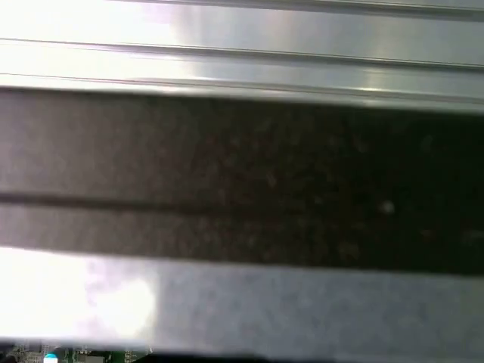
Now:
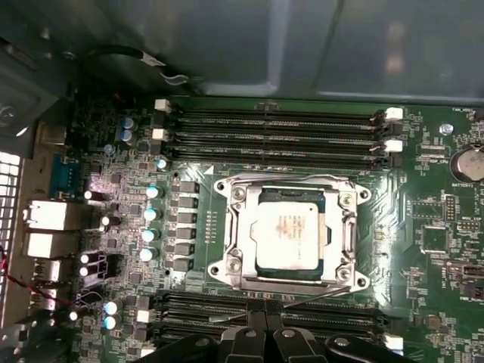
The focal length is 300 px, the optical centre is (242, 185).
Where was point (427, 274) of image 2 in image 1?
out of view
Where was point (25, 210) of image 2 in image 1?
out of view
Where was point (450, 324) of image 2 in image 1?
out of view
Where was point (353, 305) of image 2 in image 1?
out of view
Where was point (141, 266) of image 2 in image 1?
out of view
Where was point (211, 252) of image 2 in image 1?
out of view
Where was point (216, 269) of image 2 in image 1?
out of view
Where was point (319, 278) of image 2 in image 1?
out of view
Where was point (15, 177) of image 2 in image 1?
out of view
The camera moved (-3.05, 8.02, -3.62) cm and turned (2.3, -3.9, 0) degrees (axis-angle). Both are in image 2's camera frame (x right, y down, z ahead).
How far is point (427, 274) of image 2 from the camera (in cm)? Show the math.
Match in image 1: out of view, so can't triangulate
Estimated depth ≈ 18.7 cm
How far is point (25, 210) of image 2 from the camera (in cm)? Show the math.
Match in image 1: out of view, so can't triangulate
Estimated depth ≈ 18.0 cm
